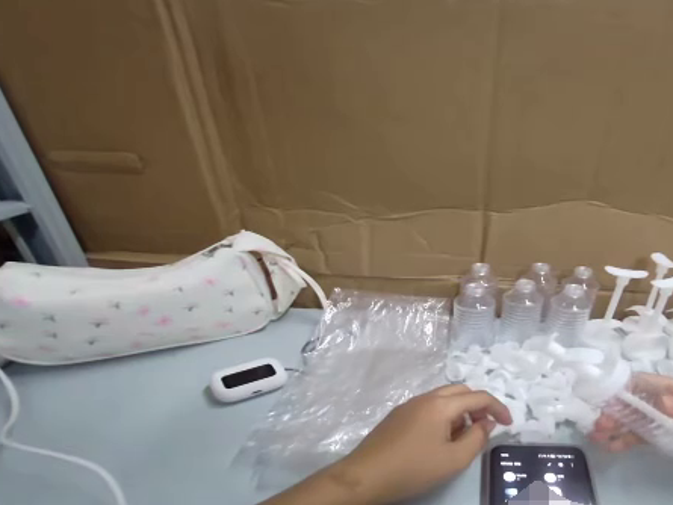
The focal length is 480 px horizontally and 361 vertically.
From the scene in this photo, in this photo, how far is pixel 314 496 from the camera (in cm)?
28.8

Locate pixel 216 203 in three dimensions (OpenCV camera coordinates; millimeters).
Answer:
(-121, -72, 616)

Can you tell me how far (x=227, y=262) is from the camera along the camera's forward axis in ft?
1.72

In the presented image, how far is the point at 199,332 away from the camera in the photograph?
0.56 m

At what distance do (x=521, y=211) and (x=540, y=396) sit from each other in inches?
10.43

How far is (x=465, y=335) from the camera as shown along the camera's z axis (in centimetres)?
48.2

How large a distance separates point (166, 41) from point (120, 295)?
0.31 meters

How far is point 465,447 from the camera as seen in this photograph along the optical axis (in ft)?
1.02

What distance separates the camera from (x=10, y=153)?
59.3cm

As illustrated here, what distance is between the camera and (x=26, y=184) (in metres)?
0.61

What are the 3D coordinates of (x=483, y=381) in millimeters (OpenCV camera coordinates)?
(137, 161, 423)

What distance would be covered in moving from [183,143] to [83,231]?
0.20 meters

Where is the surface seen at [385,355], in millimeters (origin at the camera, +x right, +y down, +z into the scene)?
(53, 136, 477)

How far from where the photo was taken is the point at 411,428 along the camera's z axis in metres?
0.31

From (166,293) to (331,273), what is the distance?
175 millimetres

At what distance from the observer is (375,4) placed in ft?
1.44
